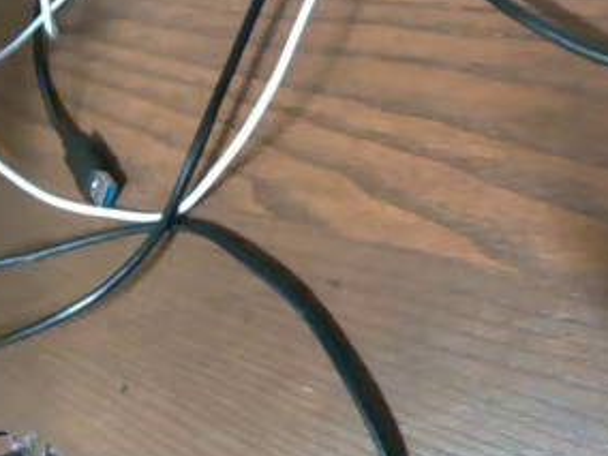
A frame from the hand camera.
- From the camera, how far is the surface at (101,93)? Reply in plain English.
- The depth is 33.5 cm.
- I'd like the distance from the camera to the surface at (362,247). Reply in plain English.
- 22.6 cm.
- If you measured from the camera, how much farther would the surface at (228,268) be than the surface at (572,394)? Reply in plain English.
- 8.6 cm farther.
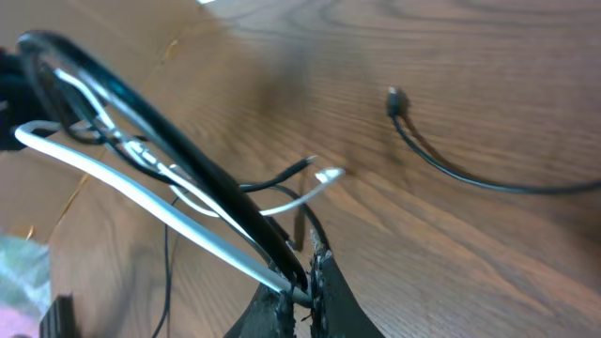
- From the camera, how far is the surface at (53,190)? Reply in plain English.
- The depth is 82.1 cm.
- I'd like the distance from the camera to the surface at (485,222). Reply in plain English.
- 20.2 cm.
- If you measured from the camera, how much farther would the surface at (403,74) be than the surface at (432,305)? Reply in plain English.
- 10.1 cm farther.
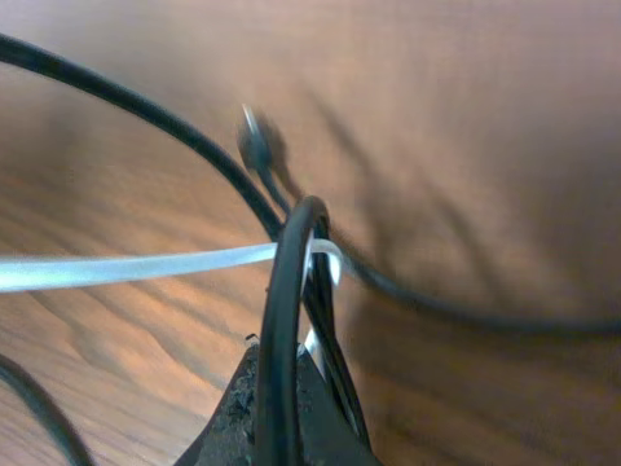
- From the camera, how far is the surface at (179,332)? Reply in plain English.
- The depth is 16.3 cm.
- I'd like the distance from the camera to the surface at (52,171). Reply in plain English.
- 21.3 cm.
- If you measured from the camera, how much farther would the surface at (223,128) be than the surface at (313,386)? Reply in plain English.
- 12.7 cm farther.
